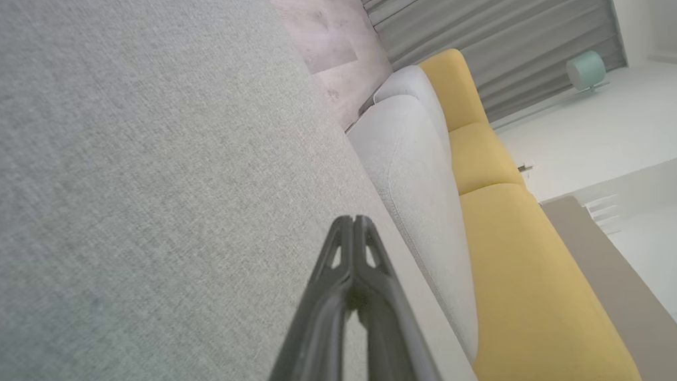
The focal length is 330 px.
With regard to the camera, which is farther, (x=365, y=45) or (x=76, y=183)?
(x=365, y=45)

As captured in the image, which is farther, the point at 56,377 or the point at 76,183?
the point at 76,183

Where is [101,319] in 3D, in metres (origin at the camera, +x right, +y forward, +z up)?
(-0.083, 0.113, -0.045)

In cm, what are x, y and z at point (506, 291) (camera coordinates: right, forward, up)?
(52.3, 98.1, -31.4)

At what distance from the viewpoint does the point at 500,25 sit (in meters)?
3.11

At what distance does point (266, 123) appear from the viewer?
0.24 metres

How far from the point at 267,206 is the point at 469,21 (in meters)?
3.64

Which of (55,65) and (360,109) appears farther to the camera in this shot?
(360,109)

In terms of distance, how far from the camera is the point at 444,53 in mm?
2646

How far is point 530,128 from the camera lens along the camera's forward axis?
2.83m

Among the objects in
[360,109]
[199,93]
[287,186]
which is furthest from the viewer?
[360,109]

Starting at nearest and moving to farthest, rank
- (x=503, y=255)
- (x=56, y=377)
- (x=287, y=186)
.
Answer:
1. (x=56, y=377)
2. (x=287, y=186)
3. (x=503, y=255)

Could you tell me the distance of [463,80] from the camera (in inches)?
101.99

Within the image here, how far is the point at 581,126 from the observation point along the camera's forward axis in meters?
2.37

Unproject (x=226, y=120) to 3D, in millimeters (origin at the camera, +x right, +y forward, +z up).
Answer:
(-69, 205, 43)

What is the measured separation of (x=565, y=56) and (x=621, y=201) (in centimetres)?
206.6

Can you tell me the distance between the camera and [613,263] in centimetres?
123.4

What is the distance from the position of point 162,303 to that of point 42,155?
0.227 feet

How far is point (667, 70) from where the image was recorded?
2455 mm

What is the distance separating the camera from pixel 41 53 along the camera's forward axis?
0.13 metres

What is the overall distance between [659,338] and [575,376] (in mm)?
508

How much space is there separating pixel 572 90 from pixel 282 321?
3.97 m

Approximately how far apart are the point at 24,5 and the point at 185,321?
14.3 centimetres
